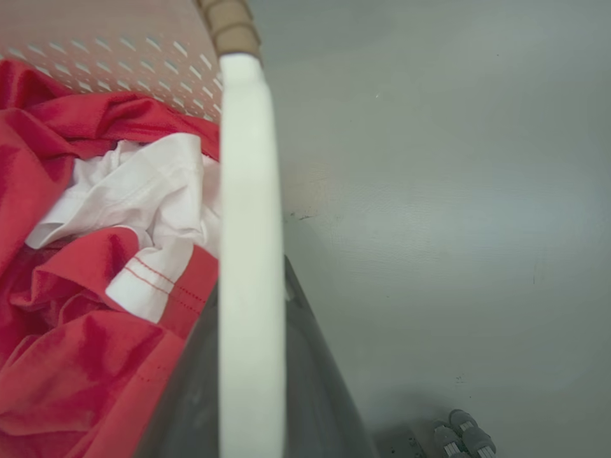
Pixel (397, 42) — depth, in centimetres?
~35.0 centimetres.
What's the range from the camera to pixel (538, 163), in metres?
~0.315 metres.
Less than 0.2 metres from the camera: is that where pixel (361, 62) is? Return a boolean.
False
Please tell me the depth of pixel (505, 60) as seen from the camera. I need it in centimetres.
~32.6 centimetres.
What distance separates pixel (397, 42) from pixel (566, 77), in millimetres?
~159 millimetres.
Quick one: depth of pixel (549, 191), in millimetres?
~311 millimetres.
